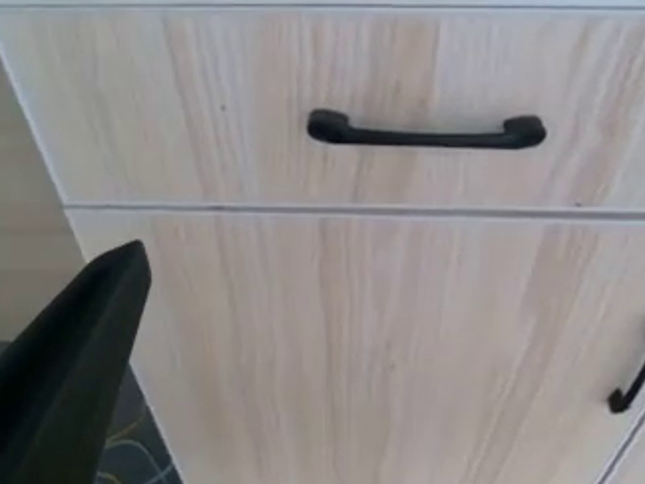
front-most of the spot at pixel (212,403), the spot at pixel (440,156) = the spot at pixel (440,156)
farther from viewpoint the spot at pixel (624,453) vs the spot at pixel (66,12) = the spot at pixel (624,453)
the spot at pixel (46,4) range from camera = 333 millimetres
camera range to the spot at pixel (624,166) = 400 millimetres
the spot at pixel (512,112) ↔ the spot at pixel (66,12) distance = 241 millimetres
